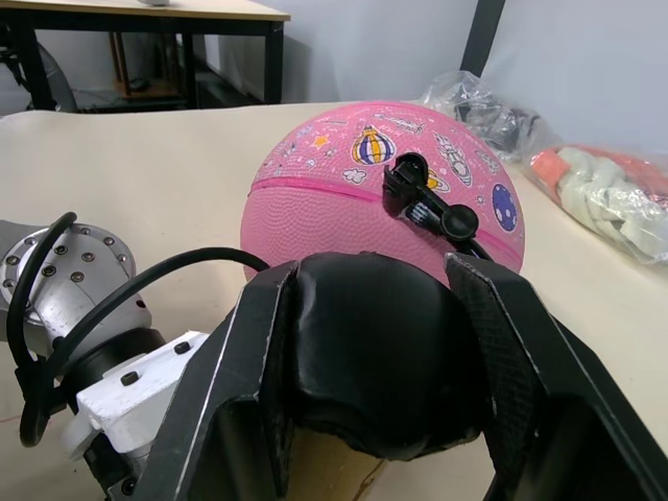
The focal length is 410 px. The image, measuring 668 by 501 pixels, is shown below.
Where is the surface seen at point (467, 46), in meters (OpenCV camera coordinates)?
(0.329, -0.488, 0.969)

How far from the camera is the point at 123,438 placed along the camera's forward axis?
0.436 ft

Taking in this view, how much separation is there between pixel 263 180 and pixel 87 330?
0.12 metres

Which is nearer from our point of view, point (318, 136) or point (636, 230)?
point (318, 136)

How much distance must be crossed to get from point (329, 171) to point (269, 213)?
0.140 ft

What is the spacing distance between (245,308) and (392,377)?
2.7 cm

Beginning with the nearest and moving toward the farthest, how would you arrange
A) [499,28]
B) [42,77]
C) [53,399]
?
[53,399] → [499,28] → [42,77]

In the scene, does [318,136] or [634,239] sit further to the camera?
[634,239]

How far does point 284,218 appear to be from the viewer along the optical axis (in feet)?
0.72

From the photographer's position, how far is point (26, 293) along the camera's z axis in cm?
17.9

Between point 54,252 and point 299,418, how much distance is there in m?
0.19

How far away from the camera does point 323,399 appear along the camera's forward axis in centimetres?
6.4

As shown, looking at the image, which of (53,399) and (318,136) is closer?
(53,399)

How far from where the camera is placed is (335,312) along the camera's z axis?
7.4 centimetres

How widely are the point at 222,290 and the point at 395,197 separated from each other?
196mm

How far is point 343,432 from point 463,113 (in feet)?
2.32

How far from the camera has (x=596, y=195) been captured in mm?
476

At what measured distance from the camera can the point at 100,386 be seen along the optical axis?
0.485 ft

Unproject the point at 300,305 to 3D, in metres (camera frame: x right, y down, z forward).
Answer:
(-0.006, 0.011, 0.076)

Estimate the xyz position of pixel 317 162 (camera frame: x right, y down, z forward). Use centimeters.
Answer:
(-0.7, -4.6, 21.7)

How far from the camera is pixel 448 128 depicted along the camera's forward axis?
0.749 ft

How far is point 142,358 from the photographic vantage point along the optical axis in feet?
0.54

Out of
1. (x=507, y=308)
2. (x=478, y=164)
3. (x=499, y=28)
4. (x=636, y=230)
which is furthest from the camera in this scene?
(x=499, y=28)
